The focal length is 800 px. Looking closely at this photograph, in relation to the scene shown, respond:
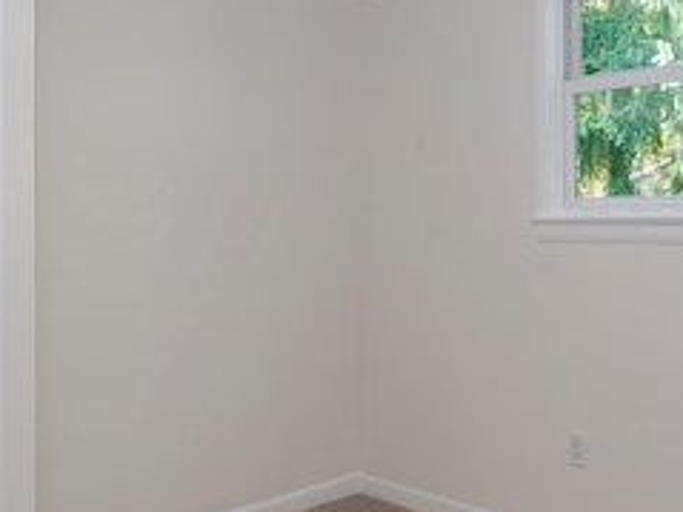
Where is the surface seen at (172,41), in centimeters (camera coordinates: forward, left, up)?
(328, 63, 84)

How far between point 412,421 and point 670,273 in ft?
4.79

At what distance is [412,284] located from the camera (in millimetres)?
3669

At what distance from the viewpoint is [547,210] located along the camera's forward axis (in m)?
3.08

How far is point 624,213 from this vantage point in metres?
2.85

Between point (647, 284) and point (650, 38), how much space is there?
912 millimetres

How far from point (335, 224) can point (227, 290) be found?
65 cm

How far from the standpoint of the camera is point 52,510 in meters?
3.05

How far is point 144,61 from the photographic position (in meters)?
3.21

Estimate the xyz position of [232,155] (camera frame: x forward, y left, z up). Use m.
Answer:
(3.48, 0.42, 0.42)

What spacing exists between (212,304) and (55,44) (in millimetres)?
1142

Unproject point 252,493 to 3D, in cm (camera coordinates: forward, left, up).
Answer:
(359, 35, -101)

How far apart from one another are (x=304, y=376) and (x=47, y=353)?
1.14 meters

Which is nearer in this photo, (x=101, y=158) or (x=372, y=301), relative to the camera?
(x=101, y=158)

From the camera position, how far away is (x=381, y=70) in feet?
12.4

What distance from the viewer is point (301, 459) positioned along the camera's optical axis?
3.75 m

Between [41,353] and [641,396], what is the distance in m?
2.12

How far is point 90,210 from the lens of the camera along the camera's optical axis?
3.11m

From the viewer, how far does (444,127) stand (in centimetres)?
349
